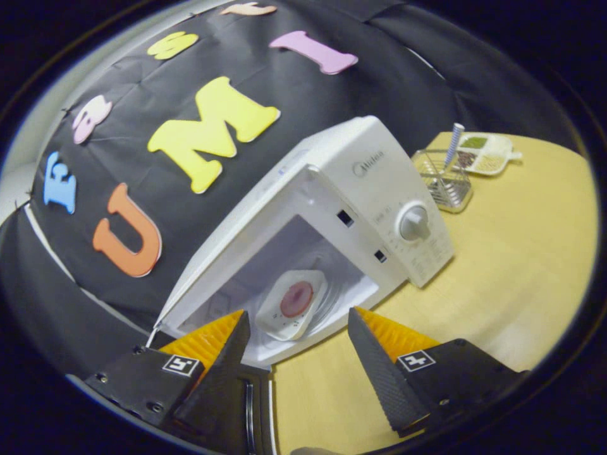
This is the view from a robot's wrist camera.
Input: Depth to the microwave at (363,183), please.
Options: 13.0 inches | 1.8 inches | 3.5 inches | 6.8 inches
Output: 6.8 inches
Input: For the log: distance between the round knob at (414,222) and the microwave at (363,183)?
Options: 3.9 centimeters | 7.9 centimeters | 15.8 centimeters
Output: 7.9 centimeters
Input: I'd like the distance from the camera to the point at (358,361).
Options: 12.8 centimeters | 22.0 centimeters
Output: 22.0 centimeters
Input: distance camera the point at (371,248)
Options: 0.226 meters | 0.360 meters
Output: 0.226 meters
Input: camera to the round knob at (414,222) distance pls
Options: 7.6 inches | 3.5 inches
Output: 7.6 inches
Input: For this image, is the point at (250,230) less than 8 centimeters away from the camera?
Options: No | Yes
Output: No
